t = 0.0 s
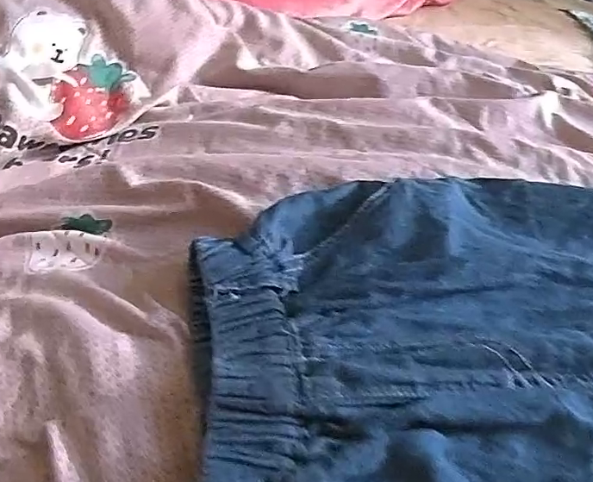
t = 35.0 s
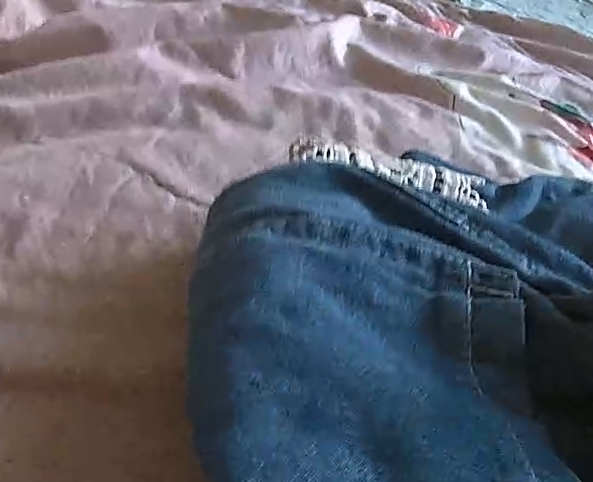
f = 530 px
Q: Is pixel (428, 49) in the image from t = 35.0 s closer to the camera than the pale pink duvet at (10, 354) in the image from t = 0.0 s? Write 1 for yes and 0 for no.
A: 0
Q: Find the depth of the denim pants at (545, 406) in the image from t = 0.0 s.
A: 7.2 in
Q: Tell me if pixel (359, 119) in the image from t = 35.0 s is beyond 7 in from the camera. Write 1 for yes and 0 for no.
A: 1
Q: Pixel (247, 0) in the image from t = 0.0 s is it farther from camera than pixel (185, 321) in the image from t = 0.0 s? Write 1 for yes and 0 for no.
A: 1
